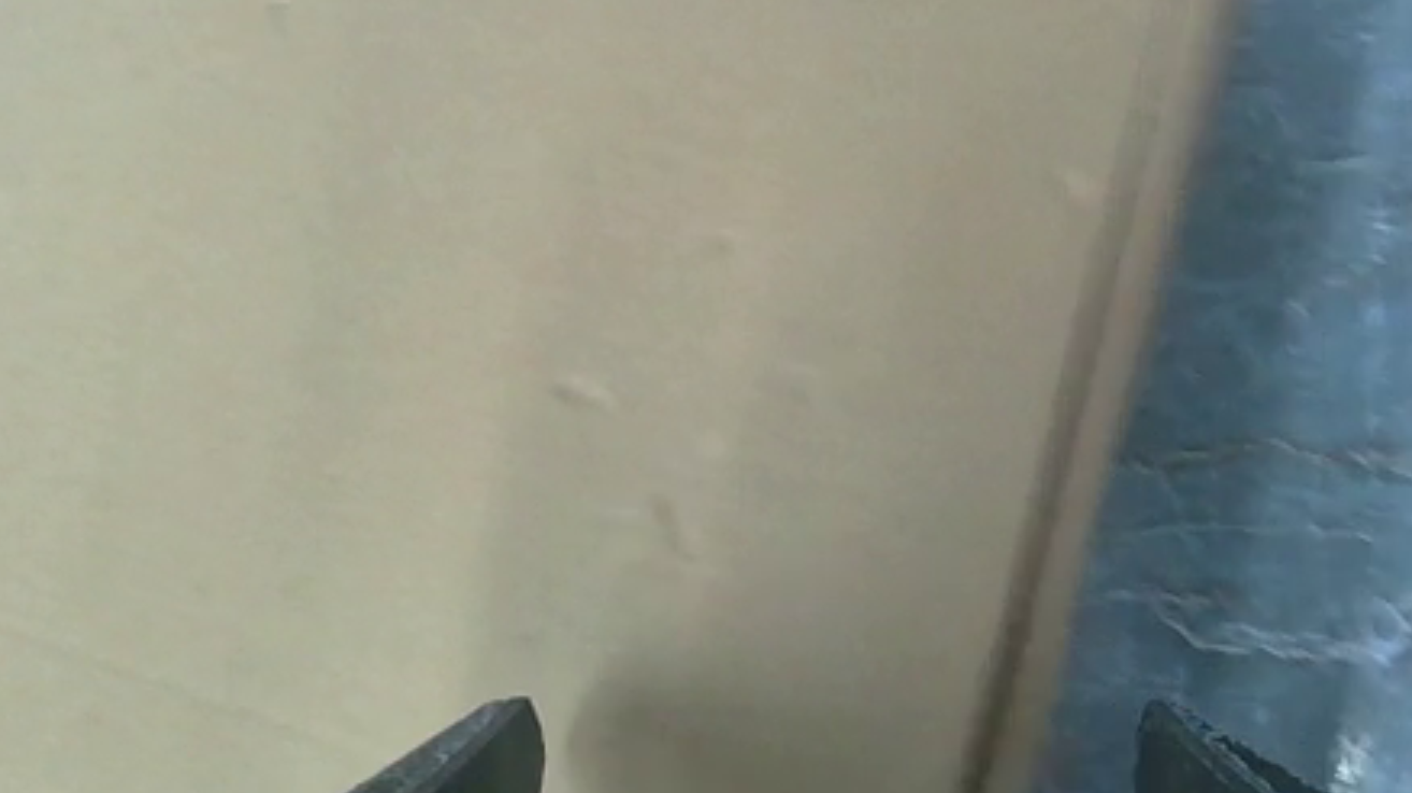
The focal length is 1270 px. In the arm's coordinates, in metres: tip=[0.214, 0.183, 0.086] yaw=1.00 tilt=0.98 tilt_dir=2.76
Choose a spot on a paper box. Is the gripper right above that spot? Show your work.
Paper box: pixel (472, 262)
Spot straight below the gripper: (845, 728)
Gap right in the picture: about -0.054 m
Gap up in the picture: about 0.063 m
Picture right, in the arm's axes = (cos(yaw), sin(yaw)) = (cos(1.00), sin(1.00)) = (0.540, 0.841)
Picture up, in the arm's axes = (-sin(yaw), cos(yaw)) = (-0.841, 0.540)
Move = gap right * picture right + gap up * picture up = -0.054 * (0.540, 0.841) + 0.063 * (-0.841, 0.540) = (-0.082, -0.011) m
Target = tip + move = (0.214, 0.183) + (-0.082, -0.011) = (0.132, 0.172) m
Distance to move = sqrt((-0.082)^2 + (-0.011)^2) = 0.083 m
Lined up (within 0.02 m)? 0.083 >= 0.02, so no
